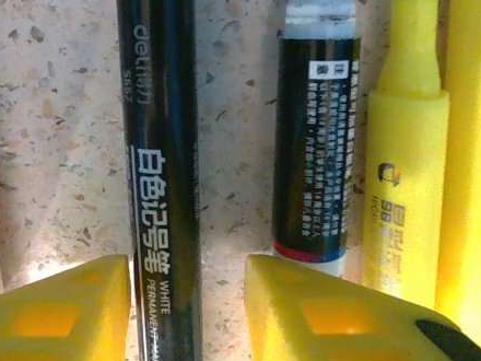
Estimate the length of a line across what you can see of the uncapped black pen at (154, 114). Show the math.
True size ≈ 1.4 cm
Edge pixels: (124, 115), (197, 113)
Size in pixels = √((197 − 124)² + (115 − 113)²) = 73 px
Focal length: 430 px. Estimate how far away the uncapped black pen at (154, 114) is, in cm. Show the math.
Distance from the camera = focal length × true size / size in pixels = 430 × 1.4 / 73 = 8.2 cm
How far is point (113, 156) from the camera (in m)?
0.095
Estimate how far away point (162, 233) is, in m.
0.082
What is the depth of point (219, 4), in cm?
8.8
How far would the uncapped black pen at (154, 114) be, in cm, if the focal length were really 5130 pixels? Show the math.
Distance from the camera = focal length × true size / size in pixels = 5130 × 1.4 / 73 = 98.4 cm
